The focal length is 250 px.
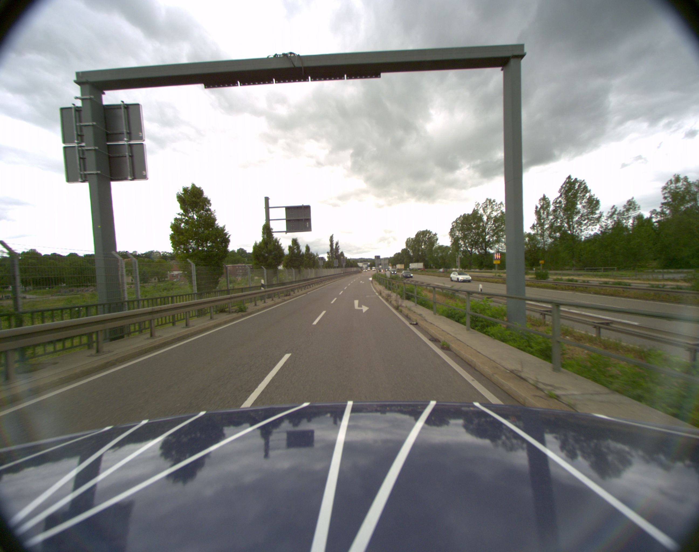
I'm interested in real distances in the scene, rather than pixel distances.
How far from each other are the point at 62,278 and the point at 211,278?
18.3 ft

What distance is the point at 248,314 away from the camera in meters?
10.9

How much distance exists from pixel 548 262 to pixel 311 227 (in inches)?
2737

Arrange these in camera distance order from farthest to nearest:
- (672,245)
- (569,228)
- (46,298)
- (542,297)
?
(569,228)
(672,245)
(542,297)
(46,298)

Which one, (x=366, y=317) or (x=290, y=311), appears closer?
(x=366, y=317)

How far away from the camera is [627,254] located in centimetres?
4406

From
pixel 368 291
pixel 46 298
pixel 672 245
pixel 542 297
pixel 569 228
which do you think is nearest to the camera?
pixel 46 298

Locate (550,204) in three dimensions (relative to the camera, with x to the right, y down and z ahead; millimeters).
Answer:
(45441, -16885, 55825)

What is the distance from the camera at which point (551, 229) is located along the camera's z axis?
2177 inches

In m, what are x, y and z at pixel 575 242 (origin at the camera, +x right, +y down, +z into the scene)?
(46.40, -7.51, 50.77)

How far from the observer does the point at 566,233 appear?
49047 millimetres

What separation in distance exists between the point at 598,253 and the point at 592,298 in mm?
43387

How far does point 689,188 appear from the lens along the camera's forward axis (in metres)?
33.7

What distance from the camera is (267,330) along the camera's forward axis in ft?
26.4

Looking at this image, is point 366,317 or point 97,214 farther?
point 366,317

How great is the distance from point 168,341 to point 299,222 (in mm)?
17885

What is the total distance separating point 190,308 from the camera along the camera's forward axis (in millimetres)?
7759

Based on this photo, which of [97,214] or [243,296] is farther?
[243,296]

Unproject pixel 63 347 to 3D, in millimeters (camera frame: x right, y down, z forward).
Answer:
(-5099, 1221, 4350)

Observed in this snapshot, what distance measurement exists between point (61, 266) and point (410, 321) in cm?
903

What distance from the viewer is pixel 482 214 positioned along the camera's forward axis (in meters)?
76.6

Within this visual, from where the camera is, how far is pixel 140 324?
591 cm

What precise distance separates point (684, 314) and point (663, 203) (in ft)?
146
